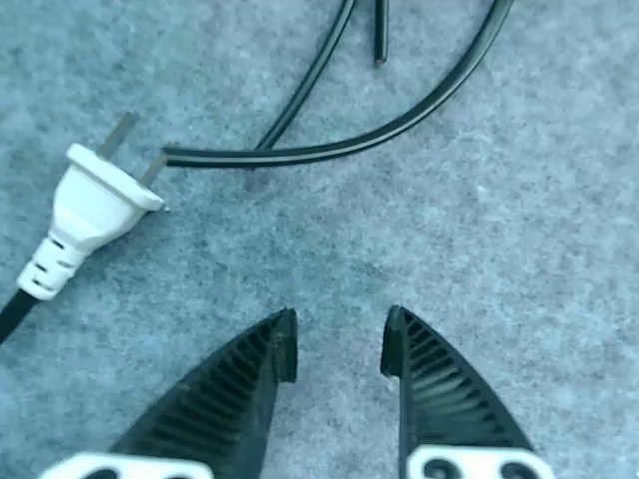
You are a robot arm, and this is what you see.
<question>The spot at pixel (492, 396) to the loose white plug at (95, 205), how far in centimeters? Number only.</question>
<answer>10.0</answer>
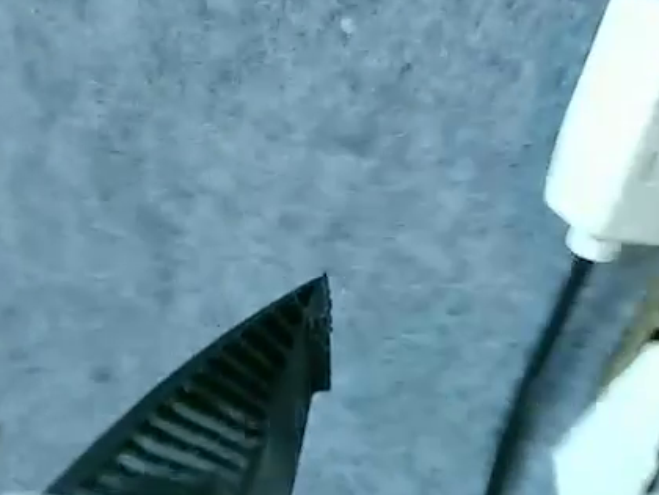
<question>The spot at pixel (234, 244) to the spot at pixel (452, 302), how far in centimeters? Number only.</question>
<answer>6.0</answer>
